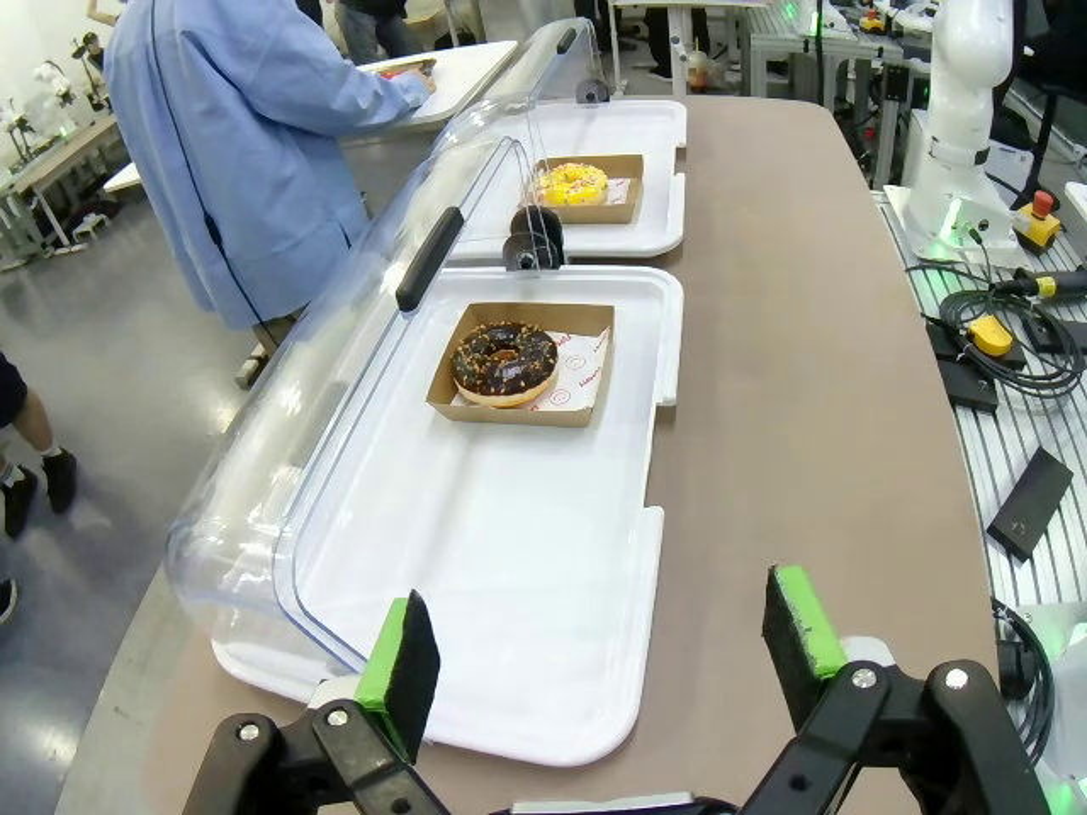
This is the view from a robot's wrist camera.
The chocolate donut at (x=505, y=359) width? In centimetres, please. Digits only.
9.2

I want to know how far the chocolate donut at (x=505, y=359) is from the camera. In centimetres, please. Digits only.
52.8

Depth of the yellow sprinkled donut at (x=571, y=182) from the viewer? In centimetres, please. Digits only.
72.8

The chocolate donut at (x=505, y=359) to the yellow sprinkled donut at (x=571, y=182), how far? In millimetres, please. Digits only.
320

